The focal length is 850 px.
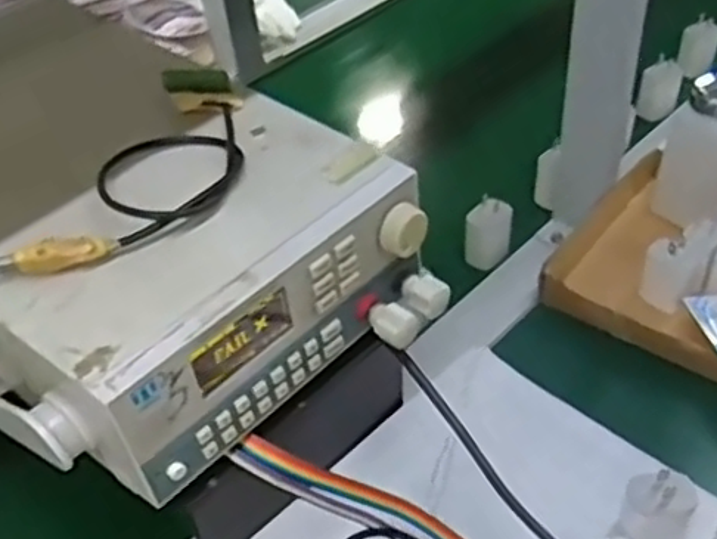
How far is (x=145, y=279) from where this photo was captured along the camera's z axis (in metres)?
0.434

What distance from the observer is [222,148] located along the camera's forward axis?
504 millimetres

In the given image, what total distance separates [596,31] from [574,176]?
127 mm

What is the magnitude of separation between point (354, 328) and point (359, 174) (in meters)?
0.088

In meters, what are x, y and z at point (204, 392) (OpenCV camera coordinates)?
(-0.076, 0.064, 0.437)

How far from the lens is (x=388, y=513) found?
0.495 m

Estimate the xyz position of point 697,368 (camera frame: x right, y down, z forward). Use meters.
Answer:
(0.256, 0.075, 0.615)

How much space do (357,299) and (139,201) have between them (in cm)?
12.9

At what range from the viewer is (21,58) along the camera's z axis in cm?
49.3

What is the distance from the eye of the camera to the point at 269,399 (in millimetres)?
471

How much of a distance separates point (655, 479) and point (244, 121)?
1.074ft

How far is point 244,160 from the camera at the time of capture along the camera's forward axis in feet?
1.644

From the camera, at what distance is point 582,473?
22.48 inches

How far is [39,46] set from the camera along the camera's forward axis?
497 millimetres

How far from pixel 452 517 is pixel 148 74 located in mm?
340

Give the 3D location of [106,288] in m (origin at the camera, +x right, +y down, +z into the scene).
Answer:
(-0.120, 0.012, 0.431)

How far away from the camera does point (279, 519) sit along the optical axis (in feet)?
1.583
